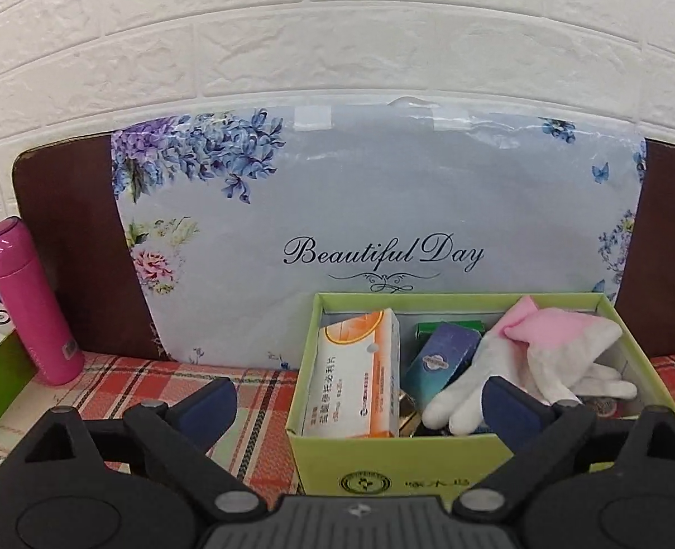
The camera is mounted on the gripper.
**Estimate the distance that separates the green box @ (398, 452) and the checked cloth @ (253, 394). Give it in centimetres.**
Approx. 19.3 centimeters.

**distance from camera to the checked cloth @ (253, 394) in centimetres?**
Approx. 38.9 centimeters.

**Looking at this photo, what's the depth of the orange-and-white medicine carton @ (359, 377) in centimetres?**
Approx. 28.8 centimeters.

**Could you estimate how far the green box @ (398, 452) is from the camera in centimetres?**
Approx. 23.8 centimeters.

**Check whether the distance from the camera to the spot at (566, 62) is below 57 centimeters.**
Yes.

